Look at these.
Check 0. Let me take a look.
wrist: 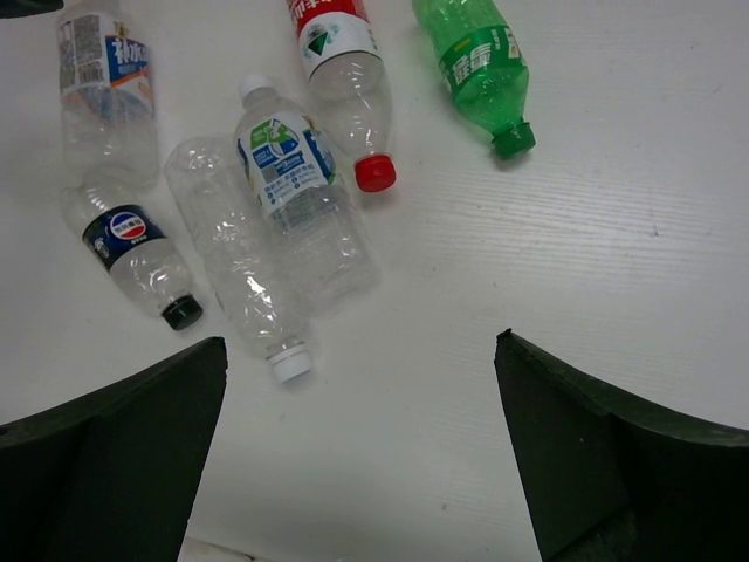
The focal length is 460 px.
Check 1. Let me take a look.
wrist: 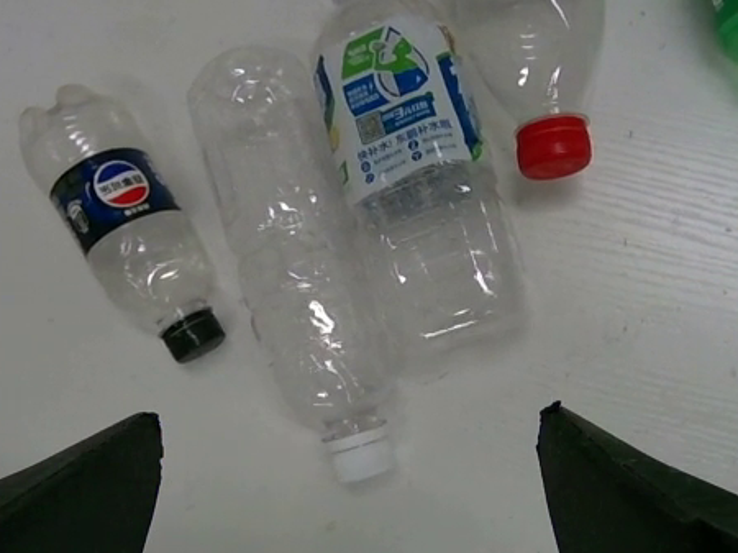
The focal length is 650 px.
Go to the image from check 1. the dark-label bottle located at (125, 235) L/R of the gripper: Left.
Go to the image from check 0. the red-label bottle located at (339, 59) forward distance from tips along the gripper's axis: 11.0 inches.
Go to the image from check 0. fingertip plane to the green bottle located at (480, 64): 10.1 inches.
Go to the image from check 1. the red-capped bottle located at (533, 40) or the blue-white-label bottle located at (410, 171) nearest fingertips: The blue-white-label bottle.
